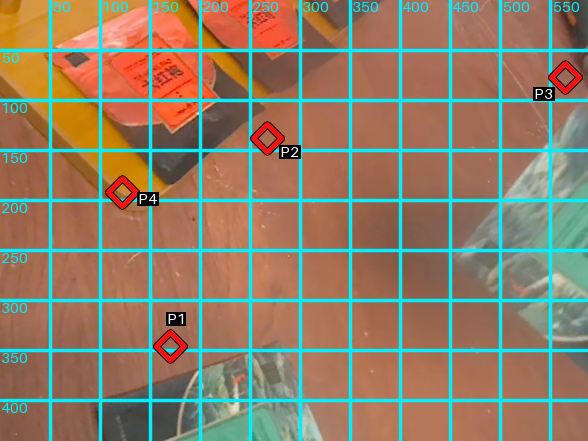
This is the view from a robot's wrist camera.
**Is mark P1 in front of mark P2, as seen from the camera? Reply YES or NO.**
YES

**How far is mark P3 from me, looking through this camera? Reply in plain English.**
Mark P3 appears at a camera distance of 0.567 m.

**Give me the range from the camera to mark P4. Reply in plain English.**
The camera's distance to mark P4 comes out to 0.260 m.

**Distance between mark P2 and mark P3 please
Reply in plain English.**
Straight-line distance, mark P2 to mark P3: 0.379 m.

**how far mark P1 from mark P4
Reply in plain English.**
The vector from mark P1 to mark P4 has a length of 0.069 m.

